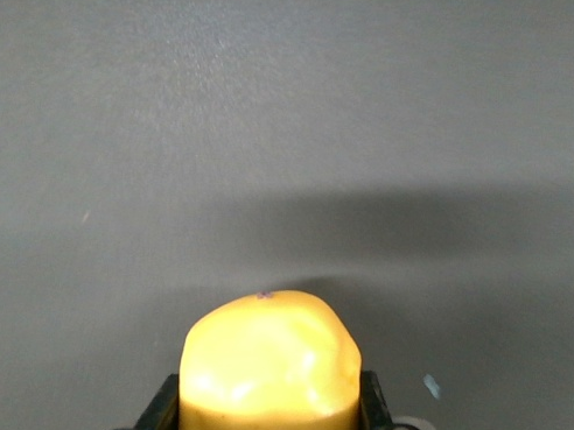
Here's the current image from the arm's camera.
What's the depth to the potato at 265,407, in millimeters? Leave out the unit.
114
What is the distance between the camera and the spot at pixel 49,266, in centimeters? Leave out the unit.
19
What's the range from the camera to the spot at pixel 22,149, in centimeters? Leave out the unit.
19
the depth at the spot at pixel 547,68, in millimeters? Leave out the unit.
171
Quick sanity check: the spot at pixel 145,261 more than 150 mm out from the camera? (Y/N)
Y
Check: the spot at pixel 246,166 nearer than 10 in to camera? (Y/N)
Y
